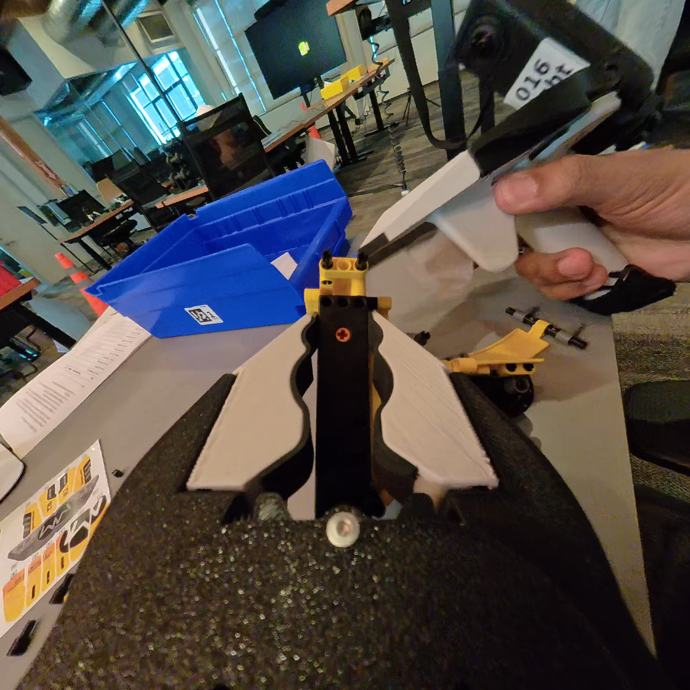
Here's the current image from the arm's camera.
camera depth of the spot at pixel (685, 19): 44.4 inches.
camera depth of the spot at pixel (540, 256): 6.6 inches.
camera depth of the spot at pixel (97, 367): 17.3 inches.
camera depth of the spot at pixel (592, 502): 5.2 inches.
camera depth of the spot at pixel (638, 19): 38.0 inches.
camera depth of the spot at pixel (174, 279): 11.9 inches.
